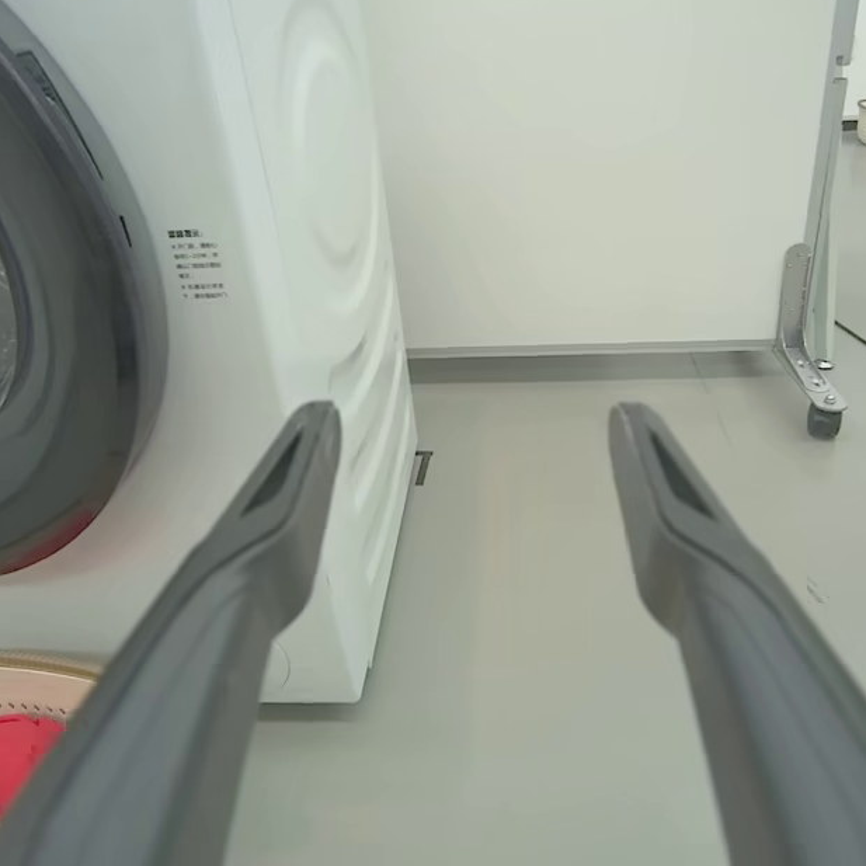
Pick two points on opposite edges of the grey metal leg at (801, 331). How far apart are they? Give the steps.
True size ≈ 28.0 cm
Endpoints: (786, 257), (823, 437)
Size in the image = sqrt((823 - 786)^2 + (437 - 257)^2) = 184 px
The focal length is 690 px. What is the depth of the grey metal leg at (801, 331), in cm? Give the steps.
Depth = focal length * true size / size in the image = 690 * 28.0 / 184 = 105.0 cm
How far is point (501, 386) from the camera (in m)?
1.17
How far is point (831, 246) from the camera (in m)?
1.02
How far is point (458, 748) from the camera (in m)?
0.59
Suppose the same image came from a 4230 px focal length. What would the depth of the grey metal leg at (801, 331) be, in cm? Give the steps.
Depth = focal length * true size / size in the image = 4230 * 28.0 / 184 = 643.7 cm
